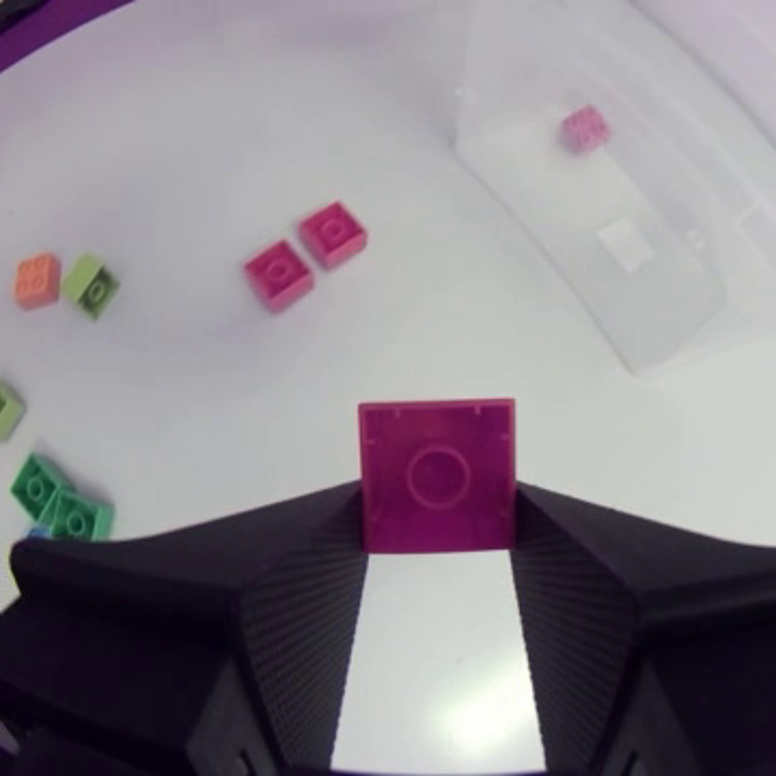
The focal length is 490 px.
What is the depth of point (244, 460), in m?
0.26
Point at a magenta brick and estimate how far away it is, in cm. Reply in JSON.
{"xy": [438, 486], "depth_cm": 9.7}
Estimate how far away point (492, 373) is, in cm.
30.3
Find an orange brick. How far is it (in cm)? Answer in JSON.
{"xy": [37, 272], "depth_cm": 24.7}
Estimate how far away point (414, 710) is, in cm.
23.0
